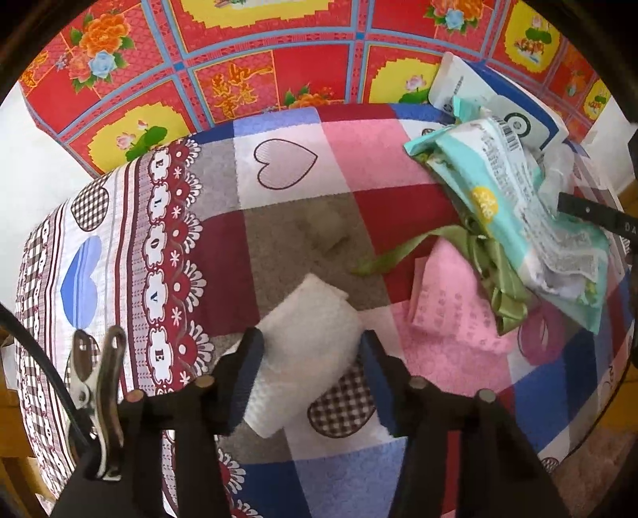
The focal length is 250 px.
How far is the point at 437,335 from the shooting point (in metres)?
0.125

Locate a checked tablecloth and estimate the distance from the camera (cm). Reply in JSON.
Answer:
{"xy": [287, 223], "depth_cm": 15.2}

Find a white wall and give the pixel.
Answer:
(36,175)

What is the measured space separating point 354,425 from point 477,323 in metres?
0.089

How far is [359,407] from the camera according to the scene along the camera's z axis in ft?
0.378

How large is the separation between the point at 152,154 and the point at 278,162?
4.95 inches

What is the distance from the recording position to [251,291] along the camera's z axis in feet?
0.455

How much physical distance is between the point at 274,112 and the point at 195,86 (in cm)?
7.8

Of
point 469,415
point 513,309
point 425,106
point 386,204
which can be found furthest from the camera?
point 425,106

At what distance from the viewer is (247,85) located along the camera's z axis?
161mm

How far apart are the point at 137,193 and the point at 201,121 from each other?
0.089m

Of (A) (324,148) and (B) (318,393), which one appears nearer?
(B) (318,393)

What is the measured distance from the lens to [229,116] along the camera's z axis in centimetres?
18.8

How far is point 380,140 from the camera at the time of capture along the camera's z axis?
0.576 ft

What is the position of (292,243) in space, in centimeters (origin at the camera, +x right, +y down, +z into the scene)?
(-0.9, -1.8, 14.7)

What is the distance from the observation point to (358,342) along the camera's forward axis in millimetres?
119

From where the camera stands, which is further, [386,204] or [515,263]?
[386,204]

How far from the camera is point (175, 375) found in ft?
0.402

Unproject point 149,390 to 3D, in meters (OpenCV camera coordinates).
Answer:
(-0.102, 0.076, 0.119)
